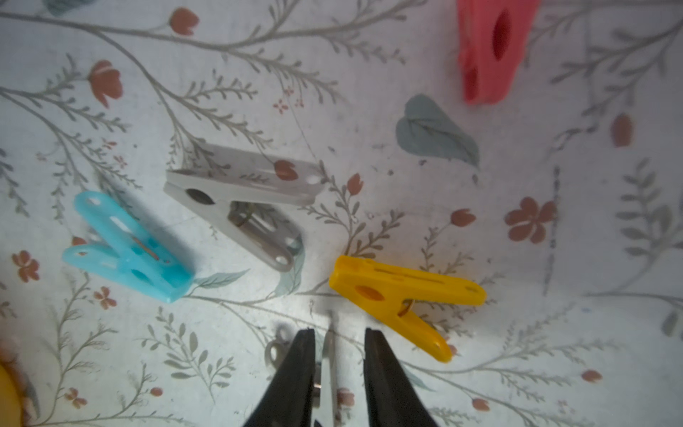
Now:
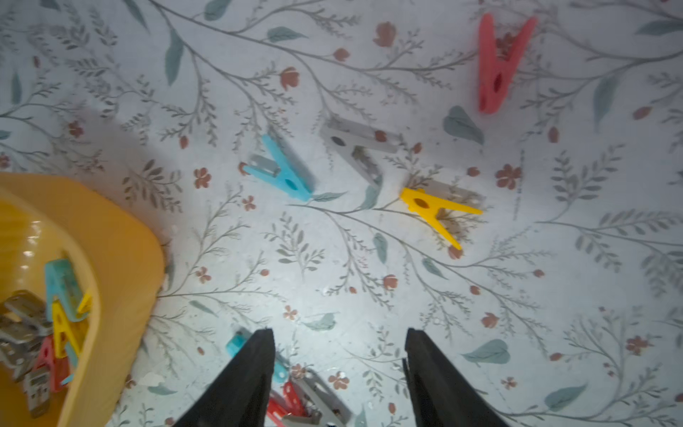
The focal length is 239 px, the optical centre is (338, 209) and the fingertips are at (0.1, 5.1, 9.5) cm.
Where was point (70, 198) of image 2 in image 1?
out of view
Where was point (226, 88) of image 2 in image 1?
[11, 116]
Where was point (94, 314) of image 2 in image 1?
out of view
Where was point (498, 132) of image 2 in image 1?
[508, 137]
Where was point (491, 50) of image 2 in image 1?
out of view
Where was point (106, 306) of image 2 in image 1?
out of view
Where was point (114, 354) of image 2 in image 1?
out of view
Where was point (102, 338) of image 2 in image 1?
out of view
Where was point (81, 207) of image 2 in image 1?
out of view
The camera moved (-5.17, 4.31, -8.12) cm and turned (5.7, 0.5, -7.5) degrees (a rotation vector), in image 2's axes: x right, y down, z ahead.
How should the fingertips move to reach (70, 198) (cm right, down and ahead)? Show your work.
Match in image 1: out of view, so can't triangulate
Depth by eye ≈ 17.9 cm
Right of the camera = (x - centre x) * depth / focal length = (70 - 338) * 17.9 / 239 = -20.1 cm
Down from the camera = (y - centre y) * depth / focal length = (198 - 209) * 17.9 / 239 = -0.8 cm
From the fingertips = (right, down, depth) - fingertips = (-20.1, -0.8, 17.9) - (0.1, 5.1, 9.5) = (-20.2, -5.9, 8.4) cm
Is that point where the fingertips would close? no
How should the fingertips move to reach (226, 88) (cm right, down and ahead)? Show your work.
Match in image 1: (11, 116)
Lens distortion: small
Corrected for the turn = (11, 116) rotated by (-5.7, -0.5, 7.5) degrees = (32, 101)
Disparity in x = 32 - 226 = -194 px
Pixels from centre = 32 - 338 = -306 px
Depth = (focal length * move right - pixels from centre * move ahead) / disparity = (239 * (-5.17) - (-306) * (-8.12)) / (-194) = (-1235.63 - 2484.72) / (-194) = -3720.35 / (-194) = 19.2 cm
Right of the camera ≈ -9.0 cm
Down from the camera ≈ -9.1 cm
From the fingertips = (right, down, depth) - fingertips = (-9.0, -9.1, 19.2) - (0.1, 5.1, 9.5) = (-9.1, -14.2, 9.7) cm
Is that point where the fingertips would close? no
